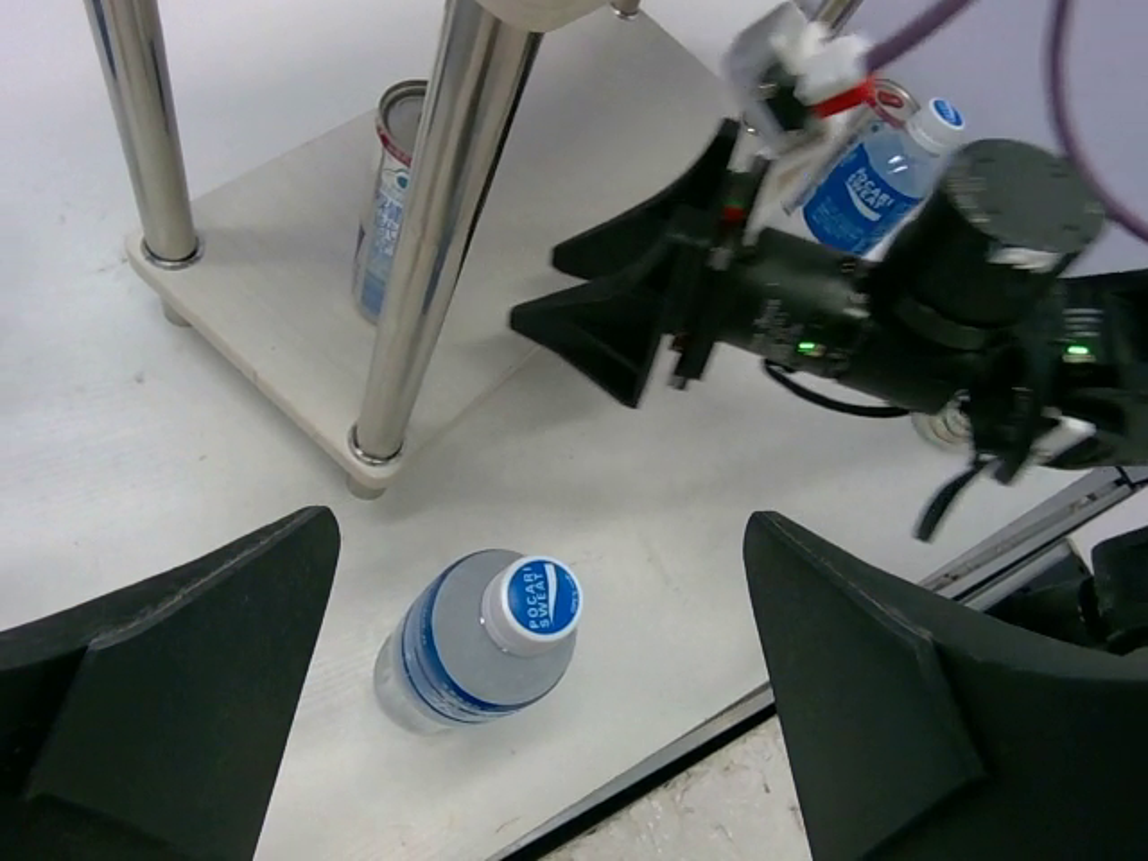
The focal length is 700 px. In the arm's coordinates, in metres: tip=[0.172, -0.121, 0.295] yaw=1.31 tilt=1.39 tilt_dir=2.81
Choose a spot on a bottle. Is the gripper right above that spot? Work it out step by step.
Bottle: pixel (479, 646)
Spot straight below the gripper: (436, 641)
Offset right in the image ≈ 0.012 m
Offset up in the image ≈ -0.004 m
Image right, in the arm's axes = (cos(yaw), sin(yaw)) = (cos(1.31), sin(1.31)) = (0.258, 0.966)
Image up, in the arm's axes = (-sin(yaw), cos(yaw)) = (-0.966, 0.258)
Move = offset right · image right + offset up · image up = 0.012 · (0.258, 0.966) + (-0.004) · (-0.966, 0.258) = (0.007, 0.011) m
New position = tip + move = (0.172, -0.121) + (0.007, 0.011) = (0.179, -0.110) m
Distance to move = √(0.007² + 0.011²) = 0.013 m
Lined up (within 0.02 m)? 0.013 < 0.02, so yes
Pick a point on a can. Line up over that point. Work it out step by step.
Can: pixel (400, 106)
Spot straight below the gripper: (436, 641)
Offset right in the image ≈ -0.045 m
Offset up in the image ≈ 0.215 m
Image right, in the arm's axes = (cos(yaw), sin(yaw)) = (cos(1.31), sin(1.31)) = (0.258, 0.966)
Image up, in the arm's axes = (-sin(yaw), cos(yaw)) = (-0.966, 0.258)
Move = offset right · image right + offset up · image up = -0.045 · (0.258, 0.966) + 0.215 · (-0.966, 0.258) = (-0.219, 0.012) m
New position = tip + move = (0.172, -0.121) + (-0.219, 0.012) = (-0.047, -0.109) m
Distance to move = √((-0.219)² + 0.012²) = 0.219 m
Lined up already (within 0.02 m)? 0.219 ≥ 0.02, so no
